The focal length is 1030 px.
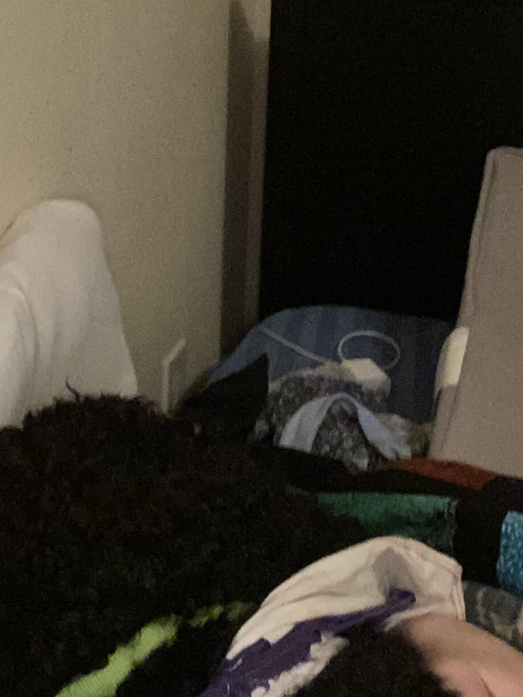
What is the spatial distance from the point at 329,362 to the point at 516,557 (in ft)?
2.81

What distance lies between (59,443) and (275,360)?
1.28 metres

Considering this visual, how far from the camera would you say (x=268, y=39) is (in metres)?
2.13

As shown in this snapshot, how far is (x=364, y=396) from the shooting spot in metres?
1.86

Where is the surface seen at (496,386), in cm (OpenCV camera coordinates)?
(37, 6, 164)

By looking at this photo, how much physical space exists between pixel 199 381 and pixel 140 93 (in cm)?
74

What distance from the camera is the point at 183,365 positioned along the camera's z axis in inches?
78.9

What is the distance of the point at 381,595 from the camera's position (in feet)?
2.80

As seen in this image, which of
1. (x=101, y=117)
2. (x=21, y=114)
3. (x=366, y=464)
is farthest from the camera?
(x=366, y=464)

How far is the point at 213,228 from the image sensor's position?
83.3 inches

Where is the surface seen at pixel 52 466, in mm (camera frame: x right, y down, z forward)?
(-154, 86, 772)

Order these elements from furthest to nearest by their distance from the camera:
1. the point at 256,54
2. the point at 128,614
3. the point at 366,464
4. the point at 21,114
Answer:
the point at 256,54
the point at 366,464
the point at 21,114
the point at 128,614

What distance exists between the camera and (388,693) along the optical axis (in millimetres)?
720

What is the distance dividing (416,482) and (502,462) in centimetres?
34

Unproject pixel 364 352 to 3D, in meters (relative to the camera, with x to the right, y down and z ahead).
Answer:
(0.20, 0.00, 2.07)

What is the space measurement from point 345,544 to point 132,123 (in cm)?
88

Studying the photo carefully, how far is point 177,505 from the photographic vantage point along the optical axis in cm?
76

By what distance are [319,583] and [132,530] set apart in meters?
0.15

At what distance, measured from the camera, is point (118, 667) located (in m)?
0.69

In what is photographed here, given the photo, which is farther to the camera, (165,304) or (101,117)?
(165,304)

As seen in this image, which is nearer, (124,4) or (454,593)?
(454,593)

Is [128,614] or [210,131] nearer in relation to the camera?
[128,614]

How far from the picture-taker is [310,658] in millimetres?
737
